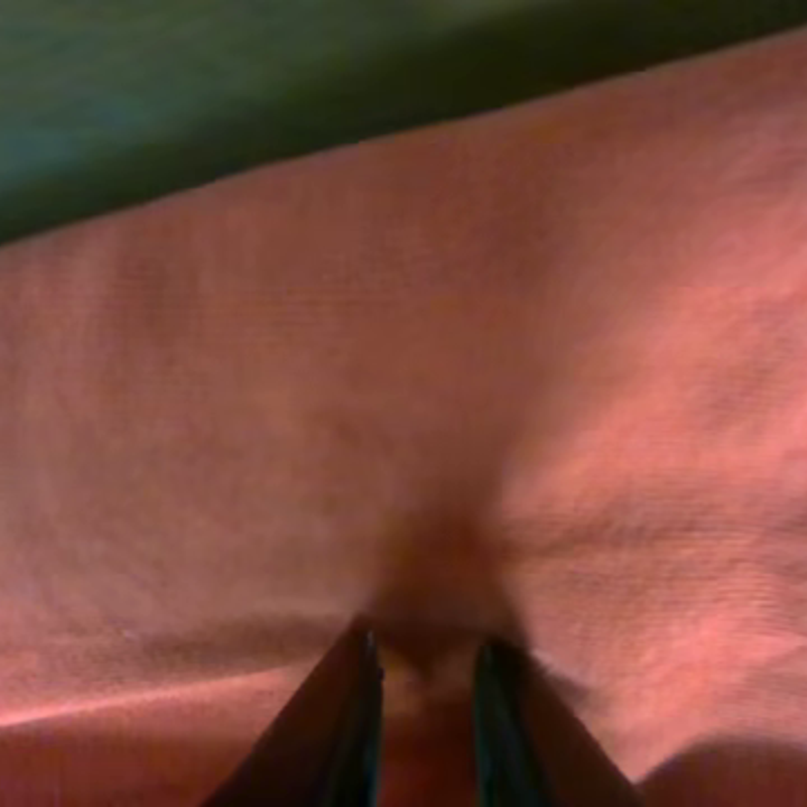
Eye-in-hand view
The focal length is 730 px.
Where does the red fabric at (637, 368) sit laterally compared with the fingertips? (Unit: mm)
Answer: right by 22
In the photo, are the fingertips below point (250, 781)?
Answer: no
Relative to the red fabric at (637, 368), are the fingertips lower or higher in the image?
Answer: lower
